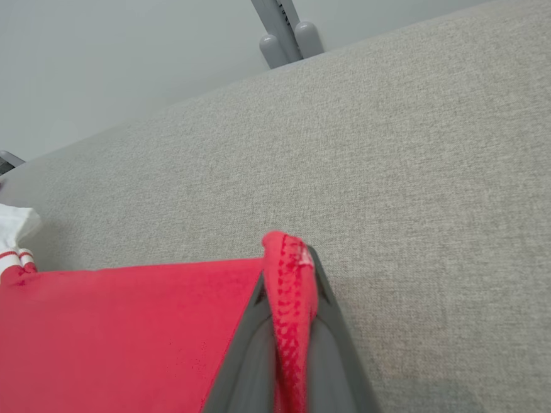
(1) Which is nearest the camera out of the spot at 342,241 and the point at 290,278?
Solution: point at 290,278
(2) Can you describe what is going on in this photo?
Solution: A grey gripper at the bottom of the view is pinching a fold of bright red cloth that lies on a grey, textured surface. Something white with red stripes is at the left edge, and a grey object with two rounded parts stands at the top against a pale background.
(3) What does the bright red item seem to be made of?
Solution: Fabric
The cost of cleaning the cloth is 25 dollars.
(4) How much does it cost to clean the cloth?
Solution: Cleaning the cloth costs 25 dollars.
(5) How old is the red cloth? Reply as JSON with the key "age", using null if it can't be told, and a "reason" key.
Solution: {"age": null, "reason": "The photo can't show how old the cloth is."}
